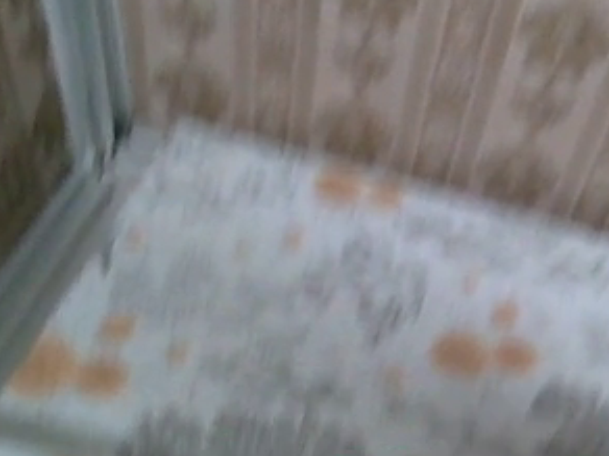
Q1. Can you tell me whether the point at (46, 398) or the point at (376, 186) is closer to the camera?
A1. I'd say the point at (46, 398).

Q2. Estimate the extra distance from the camera to the point at (553, 228) compared with the point at (474, 438).
A2. The gap is 13.4 centimetres.

Q3. What's the distance from my viewpoint to the point at (151, 269)?
A3. I'd estimate 60.5 centimetres.

